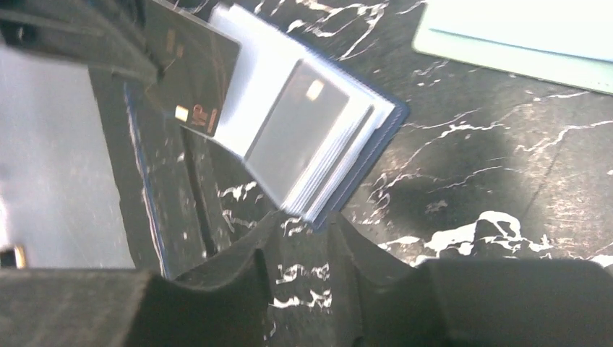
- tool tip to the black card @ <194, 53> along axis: 9.5 centimetres
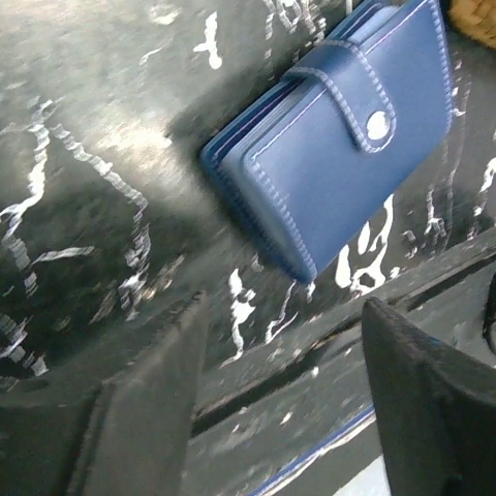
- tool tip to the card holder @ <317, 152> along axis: 4.4 centimetres
